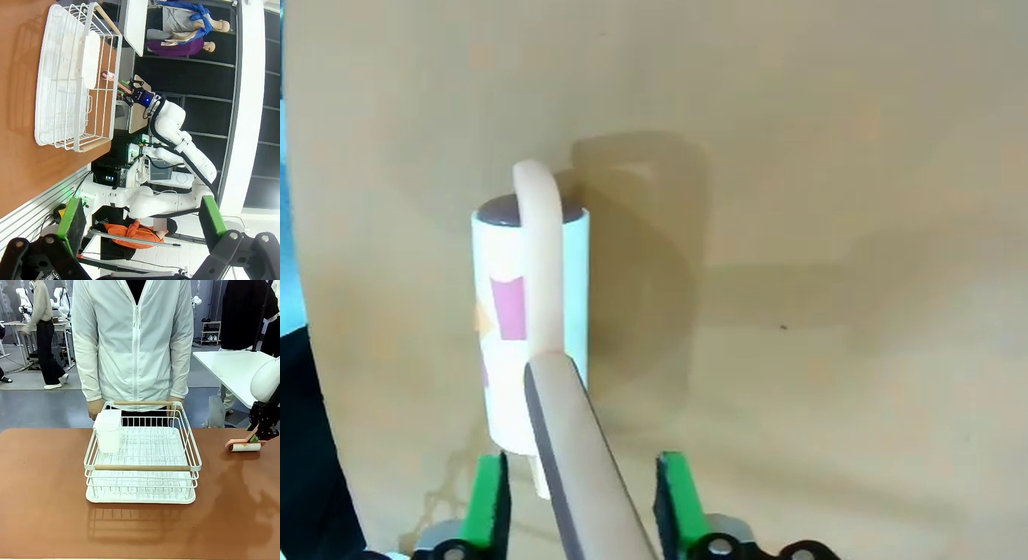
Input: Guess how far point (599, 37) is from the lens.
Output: That's 0.188 m.
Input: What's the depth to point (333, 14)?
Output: Around 0.214 m.
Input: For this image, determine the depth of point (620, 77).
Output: I'd estimate 0.192 m.
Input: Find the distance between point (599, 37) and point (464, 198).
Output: About 0.093 m, straight-line.
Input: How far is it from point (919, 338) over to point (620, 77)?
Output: Around 0.148 m, point to point.
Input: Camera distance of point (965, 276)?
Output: It's about 0.177 m away.
